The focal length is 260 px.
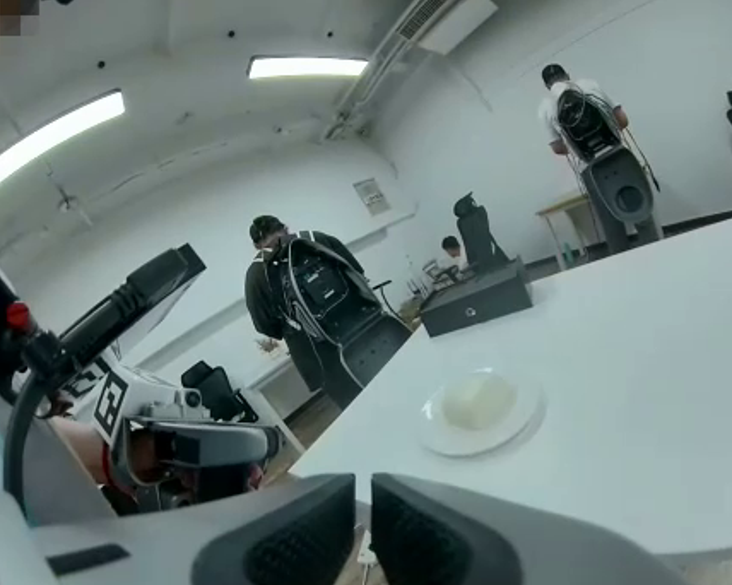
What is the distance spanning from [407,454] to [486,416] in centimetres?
10.2

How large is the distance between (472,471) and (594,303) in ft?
1.093

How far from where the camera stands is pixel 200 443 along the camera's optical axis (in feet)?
0.448

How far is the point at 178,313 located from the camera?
2.250m

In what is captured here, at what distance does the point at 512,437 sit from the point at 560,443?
47 millimetres

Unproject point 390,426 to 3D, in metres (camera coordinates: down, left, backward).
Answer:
(0.192, -0.038, -0.338)

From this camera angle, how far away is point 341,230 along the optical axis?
3.242 metres

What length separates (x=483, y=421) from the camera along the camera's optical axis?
0.791ft

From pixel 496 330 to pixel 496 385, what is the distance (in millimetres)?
200

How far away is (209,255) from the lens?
8.235 feet

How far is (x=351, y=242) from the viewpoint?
3.240 metres

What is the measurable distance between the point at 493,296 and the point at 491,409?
29.0cm

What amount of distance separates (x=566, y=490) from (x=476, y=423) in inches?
4.76

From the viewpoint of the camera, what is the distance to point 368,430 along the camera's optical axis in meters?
0.359

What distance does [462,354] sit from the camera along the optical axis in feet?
1.427

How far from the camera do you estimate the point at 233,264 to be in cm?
261.2

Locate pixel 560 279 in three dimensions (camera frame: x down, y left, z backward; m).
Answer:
(-0.043, -0.411, -0.488)

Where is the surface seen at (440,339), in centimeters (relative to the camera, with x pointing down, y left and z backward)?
(10.1, -16.7, -55.8)
